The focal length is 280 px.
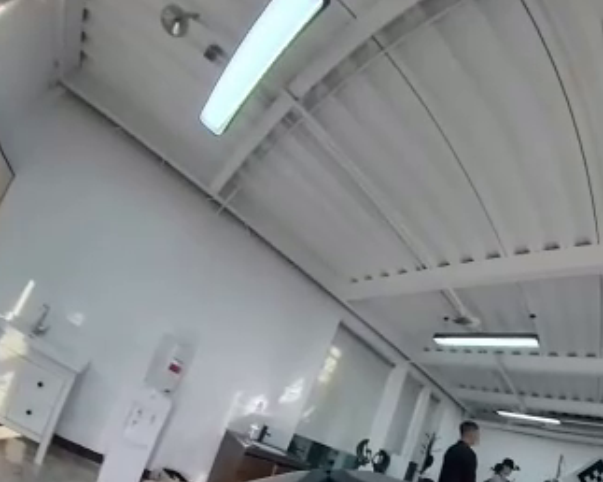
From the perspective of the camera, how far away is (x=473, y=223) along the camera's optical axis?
2116mm

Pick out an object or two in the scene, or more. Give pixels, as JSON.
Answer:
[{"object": "cabinet", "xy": [10, 372]}]

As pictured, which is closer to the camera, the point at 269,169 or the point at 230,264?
the point at 269,169

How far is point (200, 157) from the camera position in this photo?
116.37 inches

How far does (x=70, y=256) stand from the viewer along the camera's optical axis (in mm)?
2226

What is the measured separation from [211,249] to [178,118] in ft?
4.33

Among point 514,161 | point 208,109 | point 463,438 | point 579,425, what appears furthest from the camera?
point 579,425

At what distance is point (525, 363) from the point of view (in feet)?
9.66

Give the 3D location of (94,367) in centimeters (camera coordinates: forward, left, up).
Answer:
(204.4, 186.3, -96.9)

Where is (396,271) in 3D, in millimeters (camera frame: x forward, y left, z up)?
(3089, -1064, -313)

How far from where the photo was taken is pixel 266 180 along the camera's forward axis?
9.371ft

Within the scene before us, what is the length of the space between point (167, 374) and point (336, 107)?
2379 millimetres

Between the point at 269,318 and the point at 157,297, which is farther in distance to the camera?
the point at 269,318

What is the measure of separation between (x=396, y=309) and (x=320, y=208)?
1.86m

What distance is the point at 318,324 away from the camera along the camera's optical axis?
3556 mm

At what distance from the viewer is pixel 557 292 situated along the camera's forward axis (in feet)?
6.79

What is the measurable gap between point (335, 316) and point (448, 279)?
174.0 cm

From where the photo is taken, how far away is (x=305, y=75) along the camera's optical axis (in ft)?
5.48
